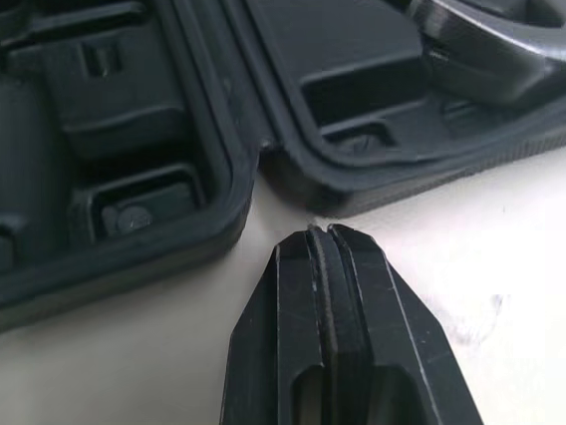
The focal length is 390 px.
Operator: How far back from pixel column 42, row 350 is pixel column 423, row 26 along the optical axis?
Robot: 2.6 cm
Operator: Let me check the distance from pixel column 22, row 1 to pixel column 42, row 350.
Robot: 9.3 cm
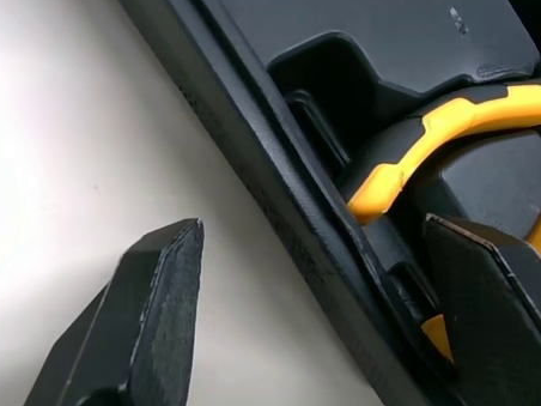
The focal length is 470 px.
Operator: Let me check the distance from pixel column 200, row 176 to pixel column 334, row 113.
Robot: 3.5 cm
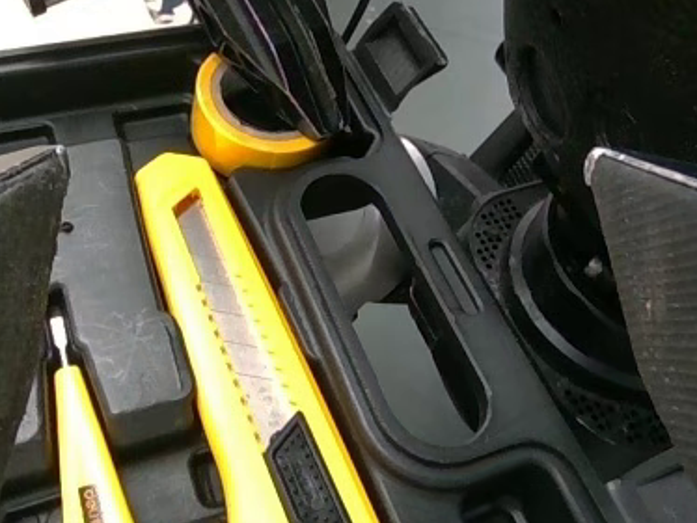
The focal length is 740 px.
Operator: Let me check the distance from pixel column 259, row 107 to pixel column 146, row 276.
Robot: 7.1 cm
